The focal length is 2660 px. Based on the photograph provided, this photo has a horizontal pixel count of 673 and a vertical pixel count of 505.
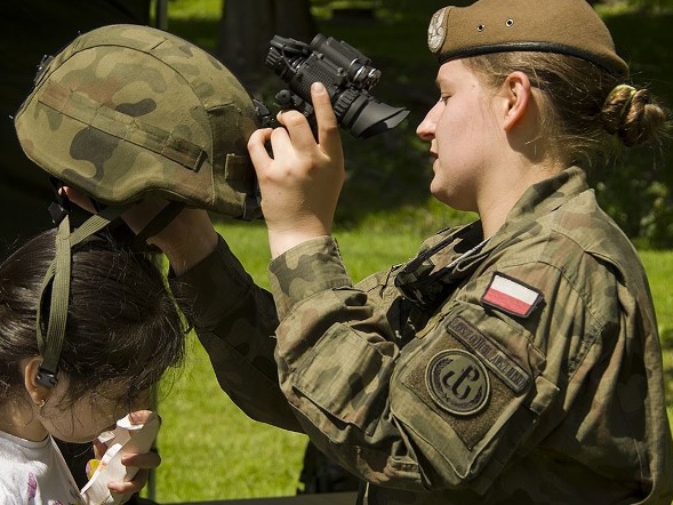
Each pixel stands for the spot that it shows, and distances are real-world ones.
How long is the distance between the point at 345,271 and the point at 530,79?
0.38 meters

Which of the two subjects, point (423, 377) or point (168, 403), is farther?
point (168, 403)

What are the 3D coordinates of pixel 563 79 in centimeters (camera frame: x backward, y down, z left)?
(-378, -25, -32)

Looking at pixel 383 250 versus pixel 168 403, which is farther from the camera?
pixel 383 250

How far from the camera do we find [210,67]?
4.08 m

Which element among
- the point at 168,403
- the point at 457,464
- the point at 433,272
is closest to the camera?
the point at 457,464

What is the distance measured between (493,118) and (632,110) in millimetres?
202

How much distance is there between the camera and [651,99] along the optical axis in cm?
393

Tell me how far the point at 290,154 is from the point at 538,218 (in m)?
0.37

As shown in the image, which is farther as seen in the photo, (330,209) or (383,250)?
(383,250)

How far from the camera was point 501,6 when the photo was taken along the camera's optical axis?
12.7 ft

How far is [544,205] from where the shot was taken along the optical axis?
3831mm

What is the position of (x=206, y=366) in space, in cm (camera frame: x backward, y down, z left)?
(-1534, 66, 75)

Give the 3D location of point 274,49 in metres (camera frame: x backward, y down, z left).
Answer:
(-3.98, -0.30, 0.09)

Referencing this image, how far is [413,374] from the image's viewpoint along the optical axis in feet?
11.5

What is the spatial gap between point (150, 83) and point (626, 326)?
2.66 feet

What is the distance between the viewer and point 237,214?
4.01 m

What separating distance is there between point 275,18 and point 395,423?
1071 inches

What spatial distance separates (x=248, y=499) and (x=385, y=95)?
18661 millimetres

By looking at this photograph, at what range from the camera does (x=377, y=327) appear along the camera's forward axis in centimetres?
369

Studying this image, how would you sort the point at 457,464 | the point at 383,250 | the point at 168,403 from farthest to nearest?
1. the point at 383,250
2. the point at 168,403
3. the point at 457,464

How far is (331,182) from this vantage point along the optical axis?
3833 mm

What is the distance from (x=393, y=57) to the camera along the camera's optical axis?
32468mm
